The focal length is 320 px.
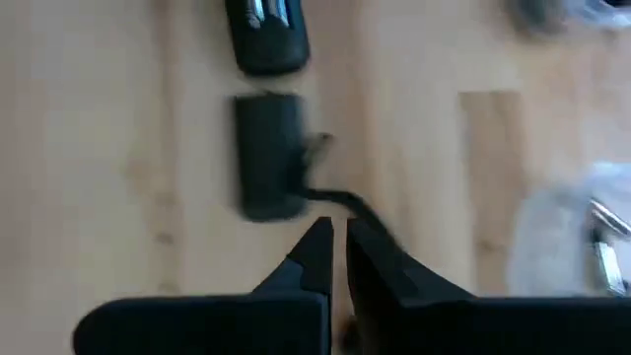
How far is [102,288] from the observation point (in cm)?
16.4

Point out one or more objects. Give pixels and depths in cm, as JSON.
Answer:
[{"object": "remote", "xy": [266, 35], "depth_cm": 17.6}, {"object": "battery cover", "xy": [268, 169], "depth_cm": 17.7}]

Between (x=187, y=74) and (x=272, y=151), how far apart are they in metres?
0.06

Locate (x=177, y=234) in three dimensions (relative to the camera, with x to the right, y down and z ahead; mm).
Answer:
(-73, 29, 170)

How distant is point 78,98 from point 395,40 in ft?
0.59

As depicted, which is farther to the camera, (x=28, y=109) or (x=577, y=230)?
(x=577, y=230)

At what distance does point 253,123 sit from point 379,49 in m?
0.09

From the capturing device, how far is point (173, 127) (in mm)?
173

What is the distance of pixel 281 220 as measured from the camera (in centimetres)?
17.8

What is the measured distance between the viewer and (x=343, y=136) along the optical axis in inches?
7.26

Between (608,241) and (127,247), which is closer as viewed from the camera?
(127,247)

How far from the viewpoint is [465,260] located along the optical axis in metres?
0.19

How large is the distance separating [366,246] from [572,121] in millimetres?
202

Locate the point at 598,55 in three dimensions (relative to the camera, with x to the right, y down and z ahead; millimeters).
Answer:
(187, -81, 208)

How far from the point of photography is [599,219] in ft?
0.66

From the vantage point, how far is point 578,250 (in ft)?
0.65

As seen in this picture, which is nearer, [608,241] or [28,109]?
[28,109]

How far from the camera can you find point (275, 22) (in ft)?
0.58
